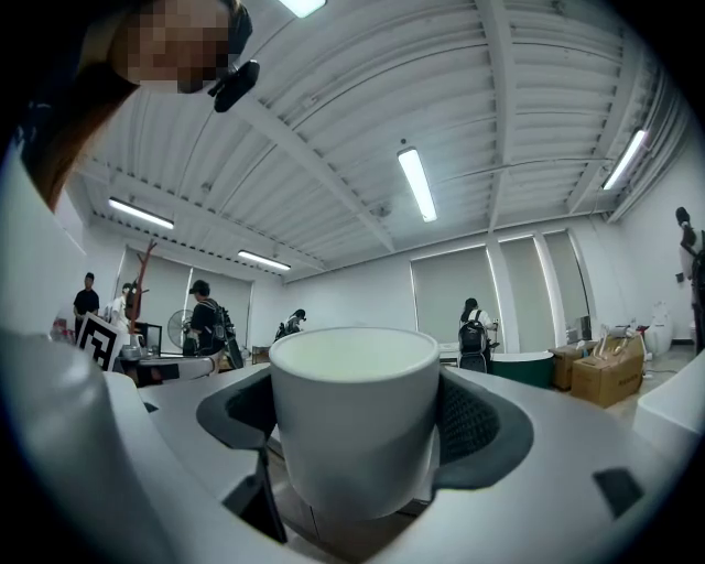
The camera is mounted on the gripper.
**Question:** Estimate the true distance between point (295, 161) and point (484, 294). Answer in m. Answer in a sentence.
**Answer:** The distance of point (295, 161) from point (484, 294) is about 3.80 metres.

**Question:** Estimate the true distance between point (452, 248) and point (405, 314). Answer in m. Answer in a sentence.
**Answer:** The distance of point (452, 248) from point (405, 314) is about 1.76 metres.

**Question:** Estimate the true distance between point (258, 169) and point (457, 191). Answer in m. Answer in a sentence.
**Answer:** The distance of point (258, 169) from point (457, 191) is about 2.84 metres.

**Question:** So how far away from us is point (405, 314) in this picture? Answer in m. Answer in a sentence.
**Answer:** Measured from the camera, point (405, 314) is 3.47 metres away.

